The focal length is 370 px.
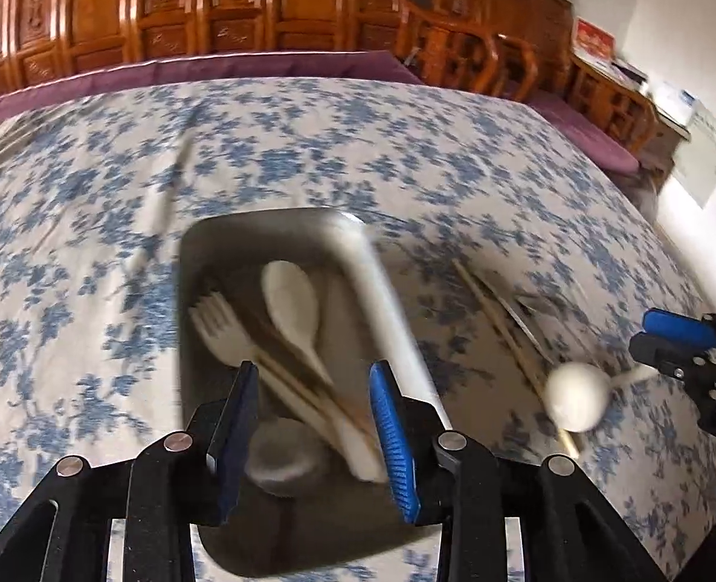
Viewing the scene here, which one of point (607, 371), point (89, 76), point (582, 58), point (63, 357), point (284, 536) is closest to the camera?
point (284, 536)

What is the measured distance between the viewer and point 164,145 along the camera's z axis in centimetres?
36.6

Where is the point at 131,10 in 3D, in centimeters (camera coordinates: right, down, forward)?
(-68.3, -88.6, 75.1)

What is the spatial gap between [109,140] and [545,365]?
21.00 inches

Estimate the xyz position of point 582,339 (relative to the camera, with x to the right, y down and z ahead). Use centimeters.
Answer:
(20.7, 4.5, 29.4)

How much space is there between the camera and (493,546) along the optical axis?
5.0cm

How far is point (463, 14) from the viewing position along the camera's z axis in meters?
1.064

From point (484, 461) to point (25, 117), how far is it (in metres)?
0.730

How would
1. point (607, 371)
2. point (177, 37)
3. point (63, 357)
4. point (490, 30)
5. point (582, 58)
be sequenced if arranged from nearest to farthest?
1. point (63, 357)
2. point (607, 371)
3. point (490, 30)
4. point (177, 37)
5. point (582, 58)

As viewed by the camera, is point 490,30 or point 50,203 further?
point 490,30

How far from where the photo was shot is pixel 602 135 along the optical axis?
104.1 cm

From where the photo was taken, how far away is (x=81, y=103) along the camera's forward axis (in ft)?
1.378

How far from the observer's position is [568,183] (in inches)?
19.19

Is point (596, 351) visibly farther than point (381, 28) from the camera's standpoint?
No

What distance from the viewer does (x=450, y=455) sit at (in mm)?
75

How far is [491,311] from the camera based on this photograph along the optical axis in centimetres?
29.1

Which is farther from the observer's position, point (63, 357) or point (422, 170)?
point (422, 170)

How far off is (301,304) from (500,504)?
0.201m

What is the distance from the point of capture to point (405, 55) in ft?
3.468

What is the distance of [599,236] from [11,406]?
624 millimetres

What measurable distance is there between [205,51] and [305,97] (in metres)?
0.762

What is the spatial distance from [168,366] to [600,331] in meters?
0.369

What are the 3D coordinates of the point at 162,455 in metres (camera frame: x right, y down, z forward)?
(-0.041, 0.036, 0.066)
